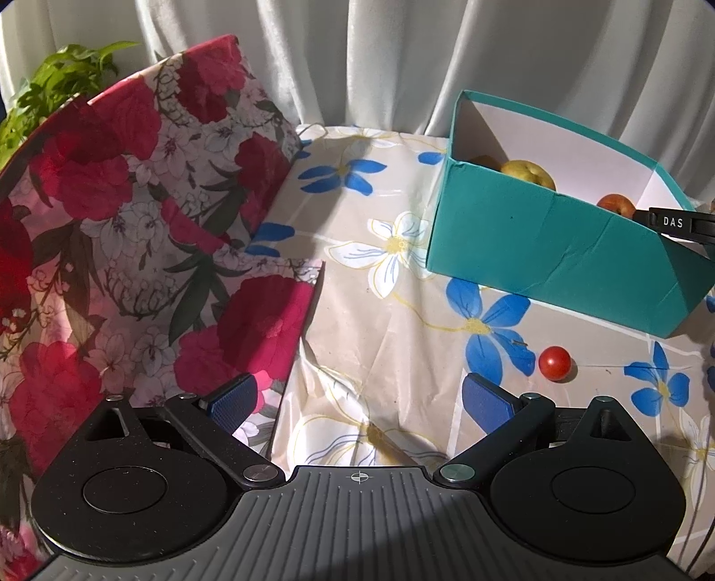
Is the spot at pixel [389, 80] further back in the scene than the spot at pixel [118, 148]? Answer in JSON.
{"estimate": true}

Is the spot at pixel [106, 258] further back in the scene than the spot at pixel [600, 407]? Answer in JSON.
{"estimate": true}

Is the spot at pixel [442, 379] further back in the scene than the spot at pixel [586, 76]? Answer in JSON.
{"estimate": false}

